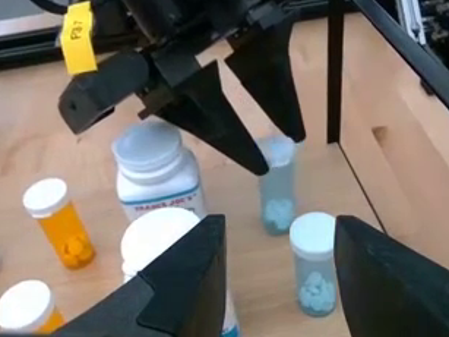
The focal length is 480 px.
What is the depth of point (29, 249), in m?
0.333
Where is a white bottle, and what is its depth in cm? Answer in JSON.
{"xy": [158, 164], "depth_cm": 26.5}
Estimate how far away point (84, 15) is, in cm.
22.4
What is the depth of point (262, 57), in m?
0.289
